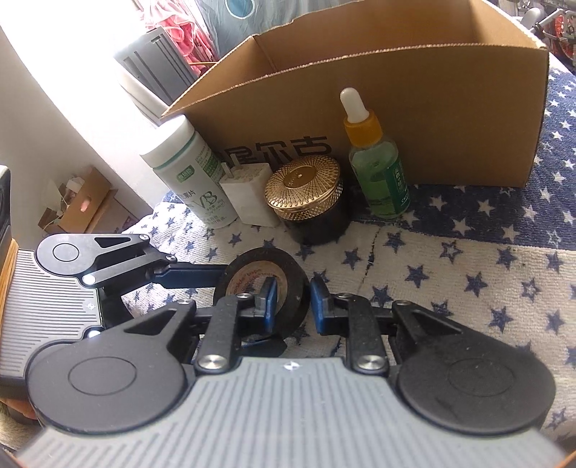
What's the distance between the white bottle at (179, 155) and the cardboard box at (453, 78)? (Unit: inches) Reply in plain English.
Straight-line distance, the white bottle at (179, 155) to the cardboard box at (453, 78): 8.9 in.
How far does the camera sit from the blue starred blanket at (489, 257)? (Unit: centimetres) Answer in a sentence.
Looking through the camera, the blue starred blanket at (489, 257) is about 15.3 cm away.
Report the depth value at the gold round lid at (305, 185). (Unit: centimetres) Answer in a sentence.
The gold round lid at (305, 185) sits 20.5 cm from the camera.
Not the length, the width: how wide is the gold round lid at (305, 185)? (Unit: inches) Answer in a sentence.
The gold round lid at (305, 185) has a width of 2.3 in.
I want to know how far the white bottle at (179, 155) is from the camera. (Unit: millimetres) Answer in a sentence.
The white bottle at (179, 155) appears at a camera distance of 228 mm.
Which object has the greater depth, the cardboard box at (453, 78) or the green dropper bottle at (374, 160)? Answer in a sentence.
In terms of distance to the camera, between the cardboard box at (453, 78) and the green dropper bottle at (374, 160) the larger belongs to the green dropper bottle.
